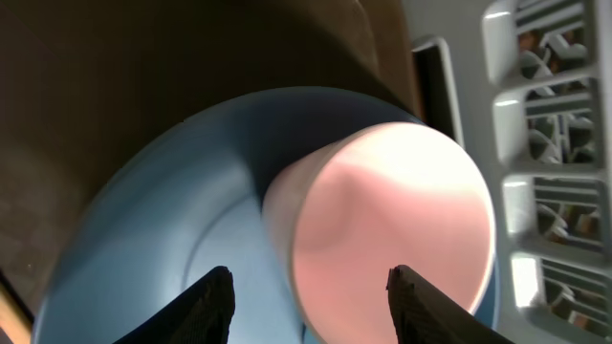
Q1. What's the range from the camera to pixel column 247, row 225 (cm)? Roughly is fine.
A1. 16 cm

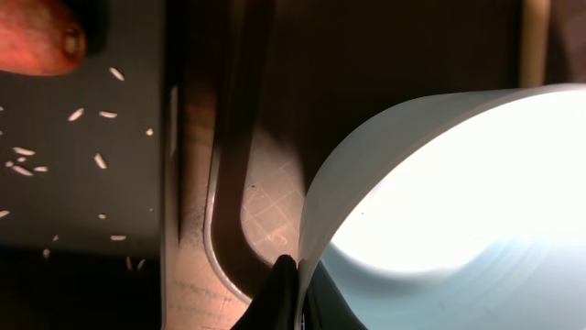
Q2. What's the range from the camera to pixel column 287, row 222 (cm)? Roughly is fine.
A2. 14 cm

